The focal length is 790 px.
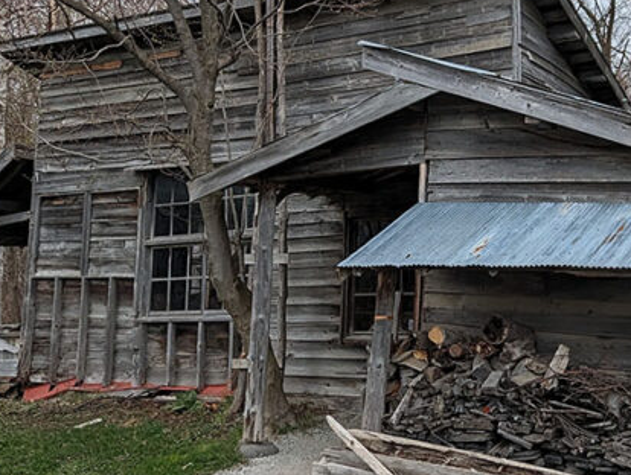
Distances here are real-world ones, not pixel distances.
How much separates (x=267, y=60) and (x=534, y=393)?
6.99 metres

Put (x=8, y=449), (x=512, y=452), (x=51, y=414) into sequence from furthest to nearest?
1. (x=51, y=414)
2. (x=8, y=449)
3. (x=512, y=452)

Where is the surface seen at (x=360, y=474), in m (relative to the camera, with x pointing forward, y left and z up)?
(6.95, -0.41, -1.98)

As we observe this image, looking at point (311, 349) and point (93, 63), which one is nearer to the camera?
point (311, 349)

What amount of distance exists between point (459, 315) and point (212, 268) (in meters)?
4.69

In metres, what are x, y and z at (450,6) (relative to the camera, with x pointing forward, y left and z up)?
(11.09, -1.96, 3.35)

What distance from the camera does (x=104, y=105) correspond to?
48.4ft

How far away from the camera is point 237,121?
13.2 metres

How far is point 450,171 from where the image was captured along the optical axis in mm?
8187

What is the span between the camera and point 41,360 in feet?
50.1

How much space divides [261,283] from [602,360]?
14.1 feet

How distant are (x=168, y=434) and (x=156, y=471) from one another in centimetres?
193

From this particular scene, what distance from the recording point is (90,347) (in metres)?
14.8

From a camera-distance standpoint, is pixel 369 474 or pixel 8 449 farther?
pixel 8 449

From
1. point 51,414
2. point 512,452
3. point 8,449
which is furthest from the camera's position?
point 51,414

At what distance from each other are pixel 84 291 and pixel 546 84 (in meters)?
8.71

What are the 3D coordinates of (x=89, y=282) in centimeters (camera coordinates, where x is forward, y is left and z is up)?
(1477, 388, -73)

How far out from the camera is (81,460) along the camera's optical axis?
1007cm

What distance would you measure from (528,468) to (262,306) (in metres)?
4.43

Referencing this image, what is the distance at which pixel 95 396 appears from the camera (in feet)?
46.6

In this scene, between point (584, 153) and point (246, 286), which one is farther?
point (246, 286)

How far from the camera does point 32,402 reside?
14.4m

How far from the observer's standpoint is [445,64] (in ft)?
24.9
